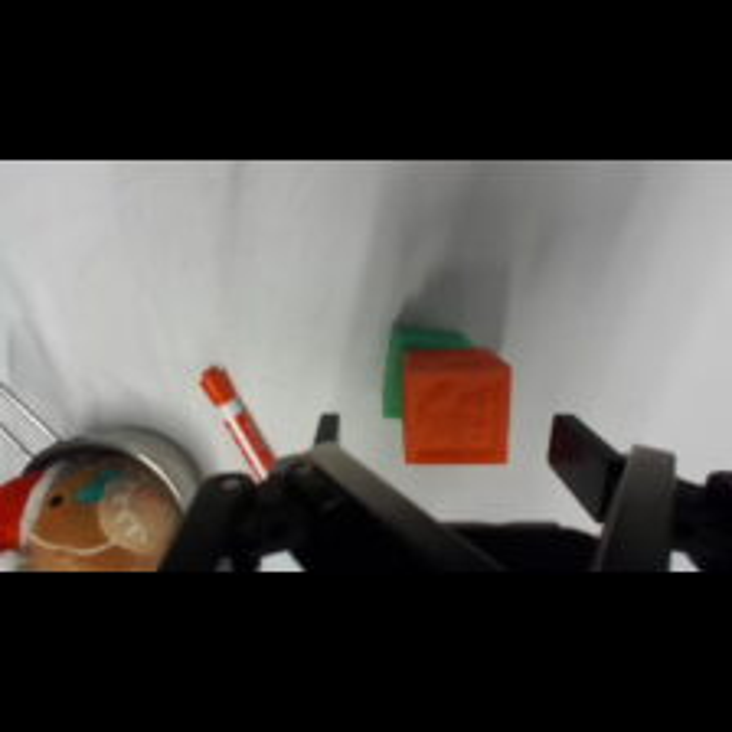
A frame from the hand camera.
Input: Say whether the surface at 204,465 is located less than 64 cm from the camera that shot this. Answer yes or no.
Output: yes
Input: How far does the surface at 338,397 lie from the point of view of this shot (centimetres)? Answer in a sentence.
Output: The distance from the camera to the surface at 338,397 comes out to 31.8 cm.
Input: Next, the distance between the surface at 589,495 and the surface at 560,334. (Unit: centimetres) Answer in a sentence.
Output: Going straight from the surface at 589,495 to the surface at 560,334 covers 20.2 cm.
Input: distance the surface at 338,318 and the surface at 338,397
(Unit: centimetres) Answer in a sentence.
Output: Taking depth into account, the surface at 338,318 and the surface at 338,397 are 6.3 cm apart.
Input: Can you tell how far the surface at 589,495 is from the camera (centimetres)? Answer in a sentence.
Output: The surface at 589,495 is at a depth of 12.3 cm.
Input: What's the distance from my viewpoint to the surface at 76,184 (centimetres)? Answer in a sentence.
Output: The camera is separated from the surface at 76,184 by 28.3 cm.
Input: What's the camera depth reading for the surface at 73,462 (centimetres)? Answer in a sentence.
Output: The surface at 73,462 is at a depth of 29.2 cm.
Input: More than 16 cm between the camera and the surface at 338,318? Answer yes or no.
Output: yes
